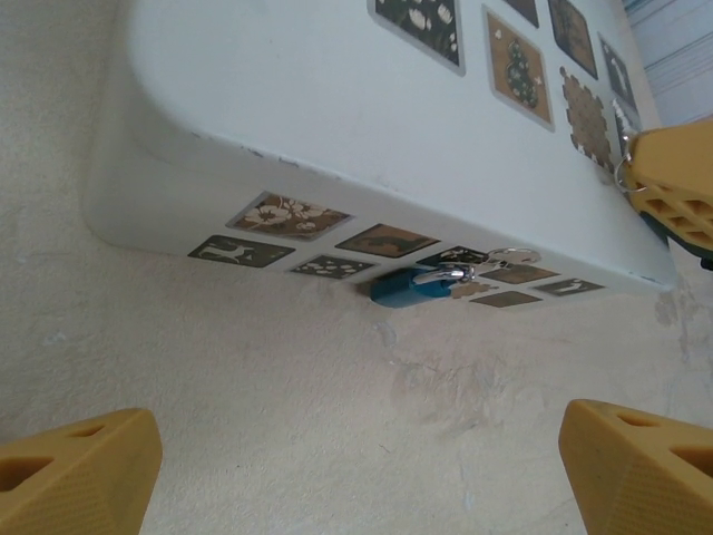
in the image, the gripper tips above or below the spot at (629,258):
Below.
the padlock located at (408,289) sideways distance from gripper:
Right 2.1 centimetres.
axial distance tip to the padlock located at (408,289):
8.2 centimetres.
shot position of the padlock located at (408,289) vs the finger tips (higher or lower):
Higher.
